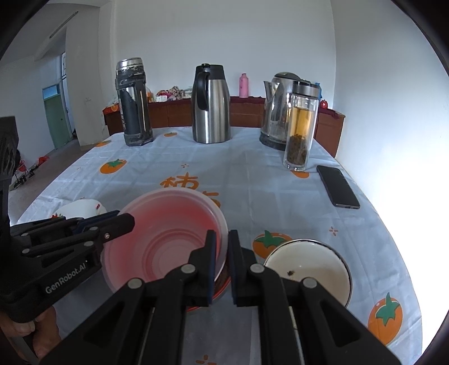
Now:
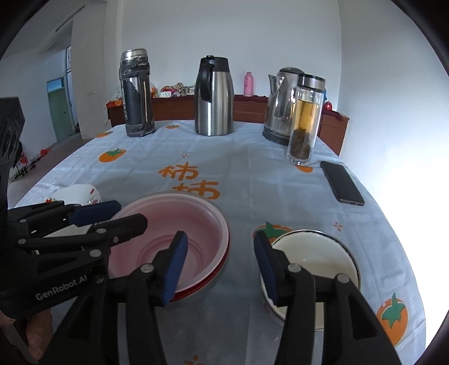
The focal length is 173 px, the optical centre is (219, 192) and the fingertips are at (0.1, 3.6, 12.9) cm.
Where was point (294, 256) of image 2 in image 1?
[290, 263]
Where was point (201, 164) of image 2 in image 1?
[200, 175]
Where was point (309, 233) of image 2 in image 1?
[304, 242]
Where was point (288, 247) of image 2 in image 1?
[285, 256]
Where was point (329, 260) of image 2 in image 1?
[323, 266]
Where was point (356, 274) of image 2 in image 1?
[348, 278]
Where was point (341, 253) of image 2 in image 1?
[334, 259]
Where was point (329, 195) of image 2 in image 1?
[325, 201]
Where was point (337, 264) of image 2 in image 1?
[330, 270]
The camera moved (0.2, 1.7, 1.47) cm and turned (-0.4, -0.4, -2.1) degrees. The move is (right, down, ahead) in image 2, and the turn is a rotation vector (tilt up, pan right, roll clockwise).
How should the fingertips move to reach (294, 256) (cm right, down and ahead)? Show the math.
Same point in image 1: (290, 263)
Lens distortion: too large to triangulate
Depth ≈ 16.7 cm
Right of the camera ≈ 8.3 cm
Down from the camera ≈ 7.1 cm
From the fingertips = (right, down, depth) - fingertips = (8.3, 7.1, 16.7) - (0.1, 3.6, 12.9) = (8.2, 3.5, 3.8) cm
Would closing now pinch that exact spot? no
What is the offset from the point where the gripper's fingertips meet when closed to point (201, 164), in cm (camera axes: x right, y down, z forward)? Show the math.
Same point in image 1: (200, 175)
Lens distortion: small
With the camera's turn undone = (200, 175) rotated by (0.4, 0.4, 2.1) degrees = (202, 173)
Shift in y = 173 - 164 = 9 px, too small to triangulate
Depth ≈ 36.6 cm
Right of the camera ≈ -4.0 cm
Down from the camera ≈ -5.9 cm
From the fingertips = (right, down, depth) - fingertips = (-4.0, -5.9, 36.6) - (0.1, 3.6, 12.9) = (-4.1, -9.5, 23.7) cm
Would closing now pinch that exact spot? no
